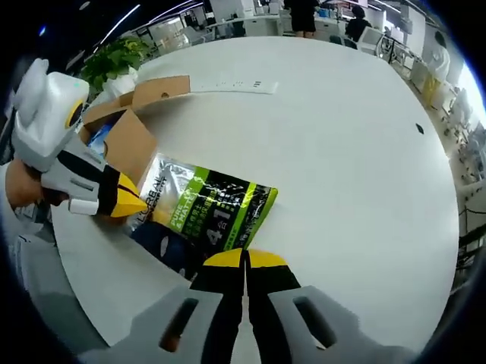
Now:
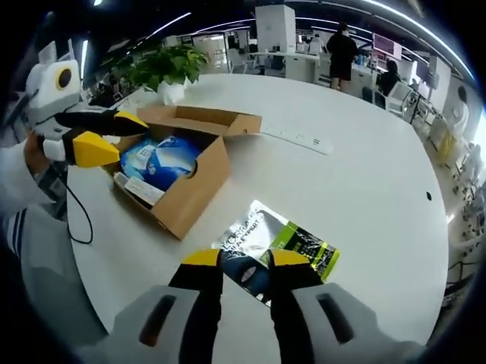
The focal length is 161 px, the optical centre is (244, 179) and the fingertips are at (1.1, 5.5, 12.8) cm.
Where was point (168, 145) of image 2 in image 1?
[97, 136]
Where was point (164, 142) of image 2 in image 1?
[96, 134]
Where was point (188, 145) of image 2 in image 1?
[108, 129]
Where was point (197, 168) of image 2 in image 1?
[108, 148]
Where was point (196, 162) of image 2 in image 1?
[105, 143]
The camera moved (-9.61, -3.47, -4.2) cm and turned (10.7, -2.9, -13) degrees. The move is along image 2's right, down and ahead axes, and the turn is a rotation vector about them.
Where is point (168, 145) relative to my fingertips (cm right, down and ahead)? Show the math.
In image 1: (97, 136)
Lens distortion: too large to triangulate
Depth ≈ 25.6 cm
Right of the camera ≈ -13.2 cm
Down from the camera ≈ -5.9 cm
From the fingertips = (right, down, depth) − fingertips = (-13.2, -5.9, 25.6) − (1.1, 5.5, 12.8) = (-14.3, -11.4, 12.8) cm
Between the fingers? no
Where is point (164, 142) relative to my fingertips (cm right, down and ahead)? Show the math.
In image 1: (96, 134)
Lens distortion: too large to triangulate
Depth ≈ 27.3 cm
Right of the camera ≈ -15.2 cm
Down from the camera ≈ -7.1 cm
From the fingertips = (right, down, depth) − fingertips = (-15.2, -7.1, 27.3) − (1.1, 5.5, 12.8) = (-16.3, -12.6, 14.5) cm
Between the fingers? no
